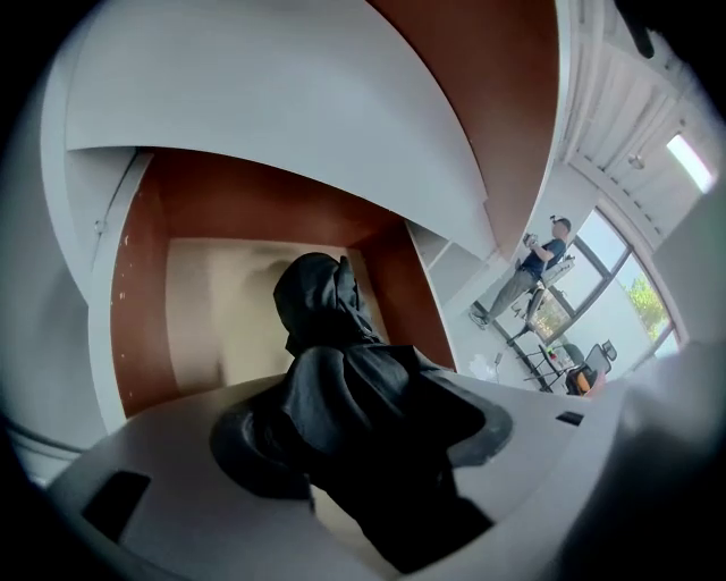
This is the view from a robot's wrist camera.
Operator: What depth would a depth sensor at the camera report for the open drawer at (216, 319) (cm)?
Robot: About 12.9 cm.
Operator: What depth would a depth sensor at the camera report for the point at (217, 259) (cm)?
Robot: About 14.6 cm.
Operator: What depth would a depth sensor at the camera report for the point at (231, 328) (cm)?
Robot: About 13.6 cm.
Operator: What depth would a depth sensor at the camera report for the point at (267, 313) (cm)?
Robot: About 16.6 cm.
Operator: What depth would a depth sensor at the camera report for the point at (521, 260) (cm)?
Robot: About 166.3 cm.
